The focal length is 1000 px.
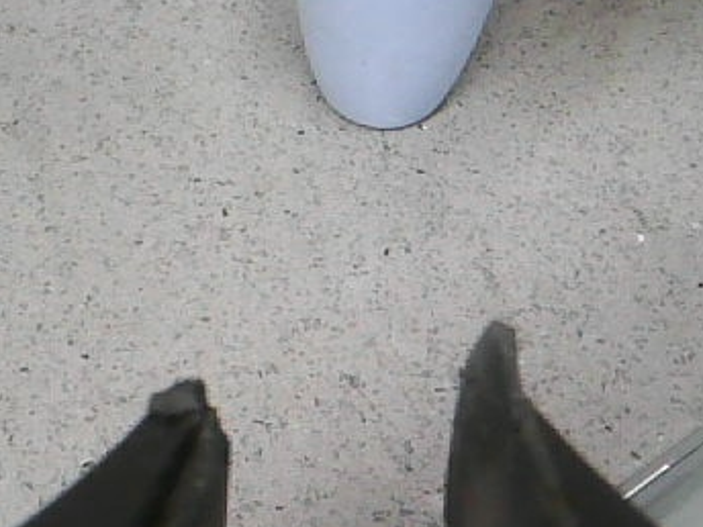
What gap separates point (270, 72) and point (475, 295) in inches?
5.00

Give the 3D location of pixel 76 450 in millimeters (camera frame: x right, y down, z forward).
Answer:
(-88, 60, 325)

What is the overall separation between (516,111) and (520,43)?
0.04m

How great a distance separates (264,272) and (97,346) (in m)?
0.06

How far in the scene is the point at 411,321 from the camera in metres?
0.35

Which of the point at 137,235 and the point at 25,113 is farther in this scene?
the point at 25,113

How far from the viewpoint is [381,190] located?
380 mm

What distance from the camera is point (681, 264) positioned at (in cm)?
37.0

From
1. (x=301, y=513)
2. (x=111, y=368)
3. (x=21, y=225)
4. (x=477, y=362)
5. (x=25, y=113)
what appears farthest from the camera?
(x=25, y=113)

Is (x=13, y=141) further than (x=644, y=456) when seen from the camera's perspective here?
Yes

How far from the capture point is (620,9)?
1.422 feet

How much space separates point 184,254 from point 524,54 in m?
0.17

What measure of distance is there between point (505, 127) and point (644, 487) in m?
0.15

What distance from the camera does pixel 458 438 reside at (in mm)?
125

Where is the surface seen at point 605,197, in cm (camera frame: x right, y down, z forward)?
(9.8, -2.6, 38.4)

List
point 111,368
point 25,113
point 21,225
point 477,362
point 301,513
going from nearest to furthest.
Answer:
1. point 477,362
2. point 301,513
3. point 111,368
4. point 21,225
5. point 25,113

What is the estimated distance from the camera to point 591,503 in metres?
0.09

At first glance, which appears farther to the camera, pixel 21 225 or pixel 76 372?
pixel 21 225

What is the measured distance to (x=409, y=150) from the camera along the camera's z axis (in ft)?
1.28

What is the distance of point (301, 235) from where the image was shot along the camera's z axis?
368 millimetres

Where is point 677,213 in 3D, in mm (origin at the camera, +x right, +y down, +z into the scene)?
(124, -19, 382)

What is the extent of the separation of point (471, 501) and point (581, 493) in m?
0.02

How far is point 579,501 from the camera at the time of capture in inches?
3.55
